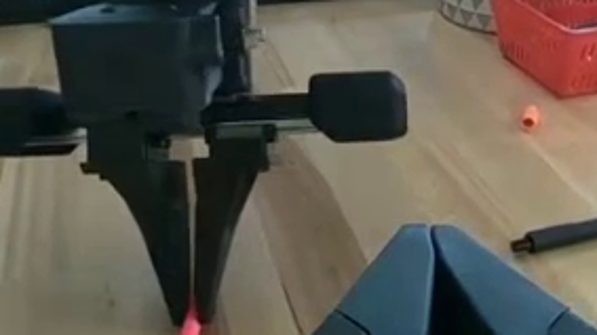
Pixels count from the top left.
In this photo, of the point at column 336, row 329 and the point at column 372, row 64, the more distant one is the point at column 372, row 64.
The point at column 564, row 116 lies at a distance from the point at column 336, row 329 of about 0.425 m.
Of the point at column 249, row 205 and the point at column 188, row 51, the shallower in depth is the point at column 188, row 51.
